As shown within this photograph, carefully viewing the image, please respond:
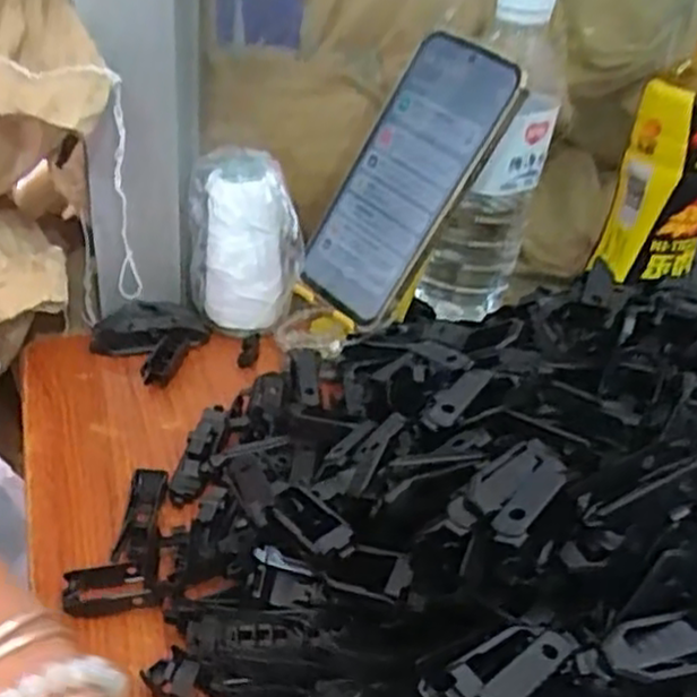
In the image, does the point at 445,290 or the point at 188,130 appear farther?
the point at 445,290

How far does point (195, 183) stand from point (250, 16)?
12.9 cm

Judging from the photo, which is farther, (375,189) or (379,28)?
(379,28)

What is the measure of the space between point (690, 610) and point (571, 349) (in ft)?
0.447

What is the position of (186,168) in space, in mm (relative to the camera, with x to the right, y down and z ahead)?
(-110, -114, 554)

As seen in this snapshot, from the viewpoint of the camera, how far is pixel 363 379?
0.515 metres

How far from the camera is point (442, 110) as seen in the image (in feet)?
1.770

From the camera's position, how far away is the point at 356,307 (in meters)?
0.545

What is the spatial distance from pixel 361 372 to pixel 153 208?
0.600ft

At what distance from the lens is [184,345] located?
1.770 ft

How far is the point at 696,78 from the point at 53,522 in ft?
1.663

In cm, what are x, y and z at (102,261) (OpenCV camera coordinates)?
(-17.6, -5.9, 57.8)

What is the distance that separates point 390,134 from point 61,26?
207mm

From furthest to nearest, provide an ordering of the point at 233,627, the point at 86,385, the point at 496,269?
the point at 496,269, the point at 86,385, the point at 233,627

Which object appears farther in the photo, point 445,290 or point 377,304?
point 445,290

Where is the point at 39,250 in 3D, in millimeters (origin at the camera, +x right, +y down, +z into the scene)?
(-216, -66, 562)

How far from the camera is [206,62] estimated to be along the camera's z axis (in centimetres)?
59.2

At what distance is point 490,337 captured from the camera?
1.454 ft

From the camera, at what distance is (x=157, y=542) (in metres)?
0.397

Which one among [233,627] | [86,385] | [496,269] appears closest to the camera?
[233,627]

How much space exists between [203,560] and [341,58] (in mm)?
380

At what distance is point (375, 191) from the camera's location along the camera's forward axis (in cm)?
54.9

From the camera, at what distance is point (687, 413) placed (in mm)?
341
